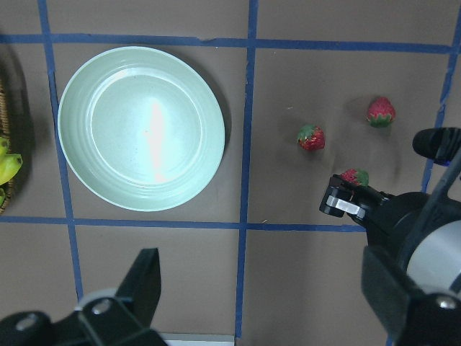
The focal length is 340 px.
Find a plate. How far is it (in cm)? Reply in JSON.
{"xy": [141, 125], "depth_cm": 41.9}
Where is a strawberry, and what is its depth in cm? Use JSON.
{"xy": [382, 112], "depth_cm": 39.2}
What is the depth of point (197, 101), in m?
0.40
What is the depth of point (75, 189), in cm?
45.2
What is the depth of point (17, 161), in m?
0.38
